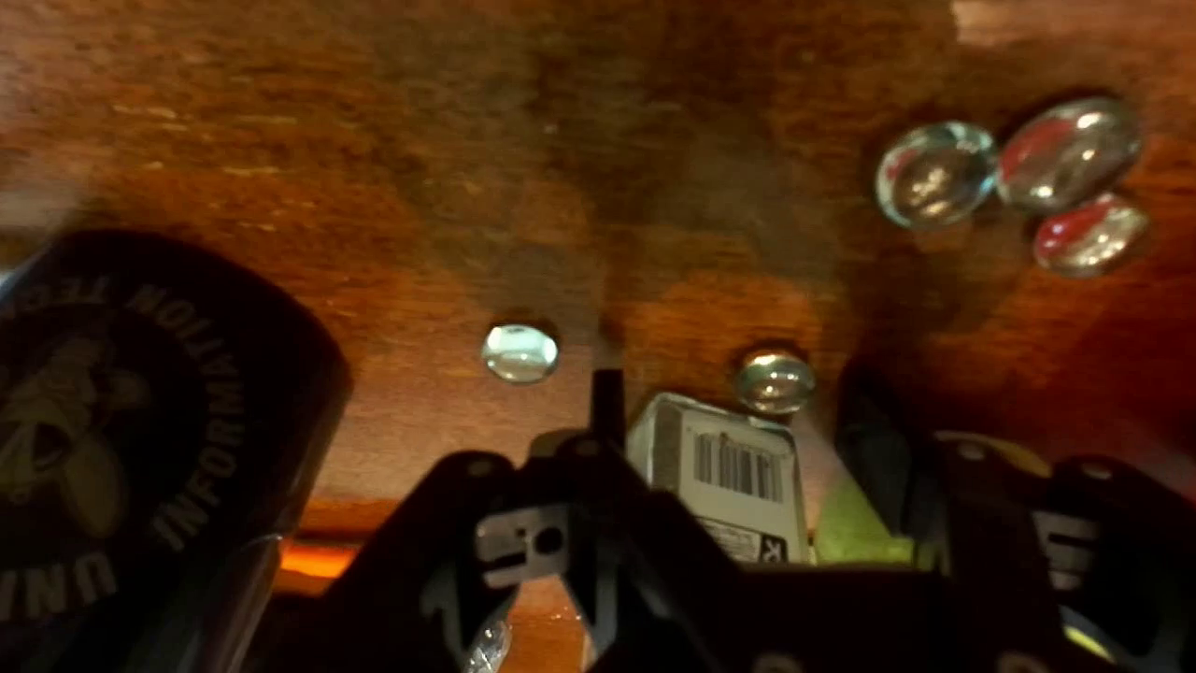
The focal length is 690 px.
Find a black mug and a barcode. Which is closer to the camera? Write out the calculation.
Black mug: pixel (176, 384), depth ≈ 13.4 cm
Barcode: pixel (733, 465), depth ≈ 16.1 cm
Comparison: 13.4 < 16.1
Closer: black mug
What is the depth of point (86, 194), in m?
0.144
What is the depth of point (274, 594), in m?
0.320
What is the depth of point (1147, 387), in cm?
15.8
